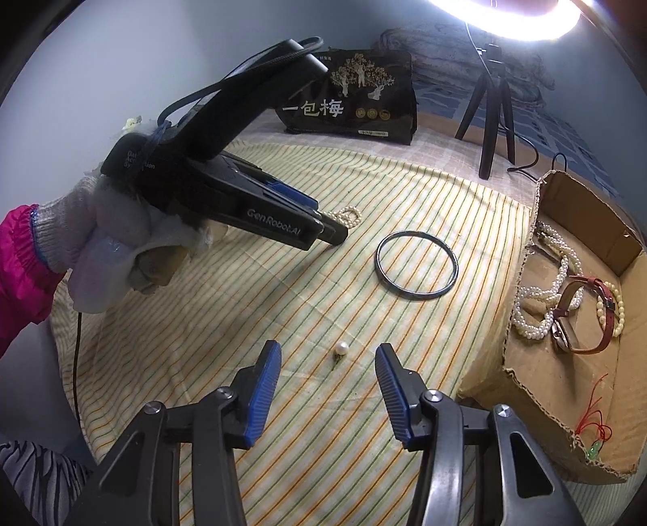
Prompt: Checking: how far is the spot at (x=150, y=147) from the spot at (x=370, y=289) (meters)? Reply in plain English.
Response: My estimate is 0.167 m.

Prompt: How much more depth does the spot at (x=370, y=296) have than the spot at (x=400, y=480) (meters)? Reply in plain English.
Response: 0.075 m.

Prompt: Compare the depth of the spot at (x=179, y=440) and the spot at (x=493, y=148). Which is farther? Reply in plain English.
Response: It's the spot at (x=493, y=148).

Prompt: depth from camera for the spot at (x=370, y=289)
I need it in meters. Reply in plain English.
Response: Depth: 0.185 m.

